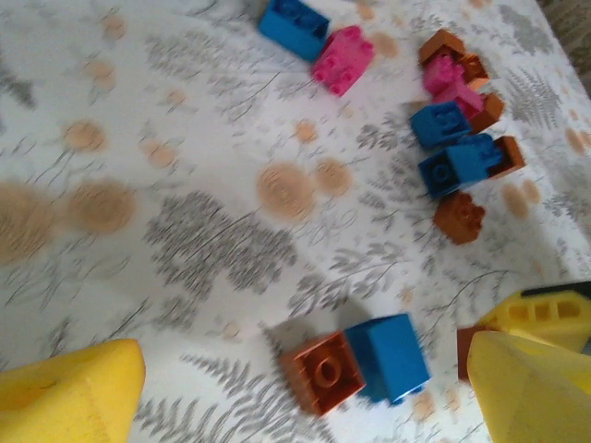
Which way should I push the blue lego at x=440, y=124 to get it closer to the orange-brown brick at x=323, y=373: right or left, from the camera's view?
Left.
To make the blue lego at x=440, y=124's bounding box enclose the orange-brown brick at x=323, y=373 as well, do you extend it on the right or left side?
Left.
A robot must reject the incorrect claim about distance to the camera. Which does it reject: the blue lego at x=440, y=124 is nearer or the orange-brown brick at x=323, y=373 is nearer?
The blue lego is nearer.
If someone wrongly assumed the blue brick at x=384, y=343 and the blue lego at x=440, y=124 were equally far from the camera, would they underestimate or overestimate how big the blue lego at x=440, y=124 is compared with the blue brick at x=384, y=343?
Underestimate.
